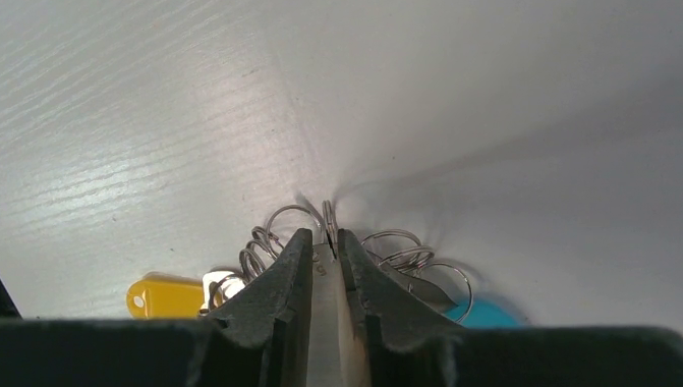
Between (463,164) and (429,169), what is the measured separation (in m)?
0.01

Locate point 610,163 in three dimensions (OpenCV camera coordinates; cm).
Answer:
(8.3, -0.9, 13.6)

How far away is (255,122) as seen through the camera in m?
0.16

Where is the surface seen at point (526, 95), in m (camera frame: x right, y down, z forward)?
(0.057, -0.030, 0.136)

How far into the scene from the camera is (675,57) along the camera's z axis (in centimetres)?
12.3

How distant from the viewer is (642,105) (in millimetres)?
129

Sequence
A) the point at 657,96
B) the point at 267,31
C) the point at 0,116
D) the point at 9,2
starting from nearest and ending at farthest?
the point at 657,96 < the point at 267,31 < the point at 9,2 < the point at 0,116

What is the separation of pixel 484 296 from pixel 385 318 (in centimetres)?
9.4

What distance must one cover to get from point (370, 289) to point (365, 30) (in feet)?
0.29

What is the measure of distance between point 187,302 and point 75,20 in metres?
0.13

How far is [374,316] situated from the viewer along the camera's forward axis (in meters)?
0.08

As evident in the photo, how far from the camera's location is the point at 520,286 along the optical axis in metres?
0.16

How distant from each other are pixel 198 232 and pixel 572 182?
14.5cm

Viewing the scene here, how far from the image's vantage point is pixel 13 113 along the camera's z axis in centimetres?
19.5

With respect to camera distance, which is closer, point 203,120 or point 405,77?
point 405,77

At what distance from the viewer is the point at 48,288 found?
228 mm

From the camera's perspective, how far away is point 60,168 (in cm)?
19.8

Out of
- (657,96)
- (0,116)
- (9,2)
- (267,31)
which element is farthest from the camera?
(0,116)

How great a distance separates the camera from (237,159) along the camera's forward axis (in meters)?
0.17

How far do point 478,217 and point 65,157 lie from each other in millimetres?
180

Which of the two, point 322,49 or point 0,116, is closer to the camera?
point 322,49

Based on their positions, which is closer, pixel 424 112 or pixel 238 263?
pixel 424 112

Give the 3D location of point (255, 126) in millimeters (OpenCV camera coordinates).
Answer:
(-32, -25, 164)
